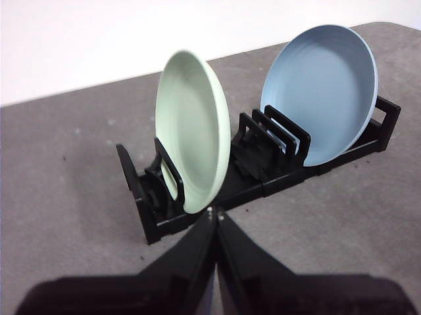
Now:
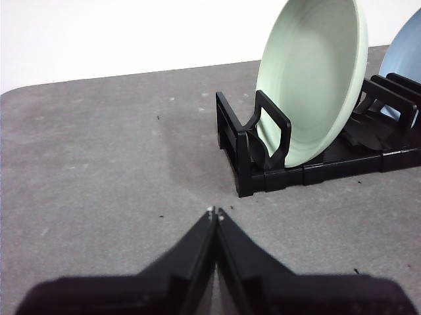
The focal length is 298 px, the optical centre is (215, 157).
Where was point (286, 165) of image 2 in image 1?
[186, 211]
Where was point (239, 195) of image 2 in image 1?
[148, 243]
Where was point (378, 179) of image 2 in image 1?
[261, 205]
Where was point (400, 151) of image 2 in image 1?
[275, 179]
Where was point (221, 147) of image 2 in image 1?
[130, 189]
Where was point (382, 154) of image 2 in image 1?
[262, 184]
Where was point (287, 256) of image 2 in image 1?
hidden
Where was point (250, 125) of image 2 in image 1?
[154, 166]
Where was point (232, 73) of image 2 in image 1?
[138, 90]
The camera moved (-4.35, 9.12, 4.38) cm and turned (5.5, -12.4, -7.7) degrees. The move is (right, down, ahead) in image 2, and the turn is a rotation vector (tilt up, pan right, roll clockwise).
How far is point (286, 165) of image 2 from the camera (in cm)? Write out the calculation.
Match in image 1: (186, 211)
Lens distortion: small
Corrected for the turn = (186, 211) rotated by (-5.5, 12.4, 7.7) degrees = (242, 241)
Disparity in y = 241 - 165 = 76 px
Pixels from centre = 241 - 157 = 84 px
Depth = (focal length · move down - pixels from centre · move ahead) / disparity = (298 · 9.12 - 84 · 4.38) / 76 = (2717.76 - 367.92) / 76 = 2349.84 / 76 = 30.9 cm
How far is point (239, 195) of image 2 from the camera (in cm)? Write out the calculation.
Match in image 1: (148, 243)
Lens distortion: small
Corrected for the turn = (148, 243) rotated by (-5.5, 12.4, 7.7) degrees = (200, 266)
Disparity in y = 266 - 195 = 71 px
Pixels from centre = 266 - 157 = 109 px
Depth = (focal length · move down - pixels from centre · move ahead) / disparity = (298 · 9.12 - 109 · 4.38) / 71 = (2717.76 - 477.42) / 71 = 2240.34 / 71 = 31.6 cm
